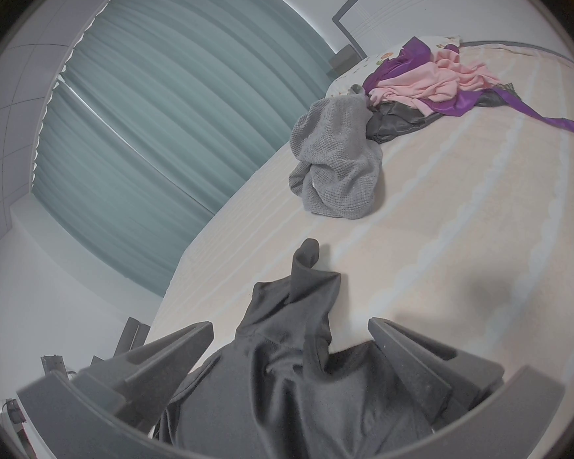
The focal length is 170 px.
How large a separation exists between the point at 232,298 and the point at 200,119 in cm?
139.5

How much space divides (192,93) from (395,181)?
1508 mm

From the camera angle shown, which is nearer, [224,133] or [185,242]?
[224,133]

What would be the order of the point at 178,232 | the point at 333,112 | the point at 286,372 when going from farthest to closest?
1. the point at 178,232
2. the point at 333,112
3. the point at 286,372

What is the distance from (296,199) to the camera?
36.3 cm

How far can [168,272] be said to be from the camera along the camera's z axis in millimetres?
1806

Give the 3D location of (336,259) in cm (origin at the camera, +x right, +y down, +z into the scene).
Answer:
(5.7, 3.4, 18.7)

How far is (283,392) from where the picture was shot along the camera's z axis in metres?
0.119

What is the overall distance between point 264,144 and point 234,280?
124.8cm

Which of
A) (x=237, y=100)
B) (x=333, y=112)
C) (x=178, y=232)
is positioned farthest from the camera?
(x=178, y=232)

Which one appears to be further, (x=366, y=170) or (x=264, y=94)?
(x=264, y=94)

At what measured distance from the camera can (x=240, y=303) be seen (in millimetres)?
265

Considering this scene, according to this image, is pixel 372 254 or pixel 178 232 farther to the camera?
pixel 178 232

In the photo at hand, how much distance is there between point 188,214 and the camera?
1.477m

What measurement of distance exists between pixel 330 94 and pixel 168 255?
2101 mm

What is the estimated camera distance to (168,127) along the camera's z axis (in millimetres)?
1071

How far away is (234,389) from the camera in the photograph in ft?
0.490

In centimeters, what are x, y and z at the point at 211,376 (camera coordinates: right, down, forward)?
(-11.0, 21.3, 18.5)

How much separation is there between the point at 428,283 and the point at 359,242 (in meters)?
0.085

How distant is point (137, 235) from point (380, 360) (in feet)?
7.153

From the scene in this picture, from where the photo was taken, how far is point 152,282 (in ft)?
6.065

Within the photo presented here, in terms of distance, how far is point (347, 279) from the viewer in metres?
0.161

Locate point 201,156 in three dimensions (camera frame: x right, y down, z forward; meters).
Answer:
(-0.695, -0.604, 1.248)
